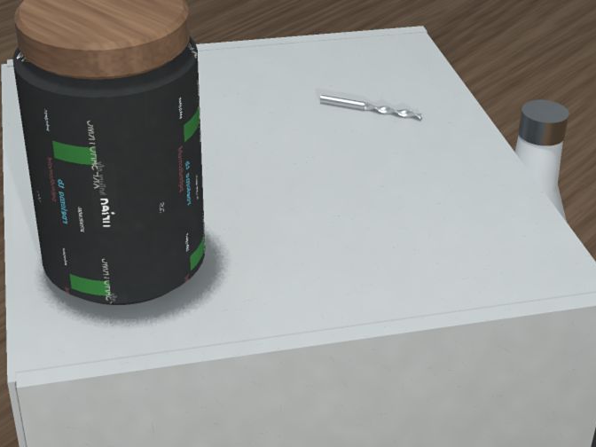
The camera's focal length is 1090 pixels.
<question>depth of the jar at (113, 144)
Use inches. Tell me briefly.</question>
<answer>16.6 inches or so.</answer>
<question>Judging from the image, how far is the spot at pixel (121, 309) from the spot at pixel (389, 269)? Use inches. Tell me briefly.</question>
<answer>About 4.8 inches apart.</answer>
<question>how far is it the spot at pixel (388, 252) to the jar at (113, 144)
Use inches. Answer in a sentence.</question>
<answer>It comes to 5.9 inches.</answer>
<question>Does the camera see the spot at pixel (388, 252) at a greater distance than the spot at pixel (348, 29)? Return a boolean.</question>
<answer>False</answer>
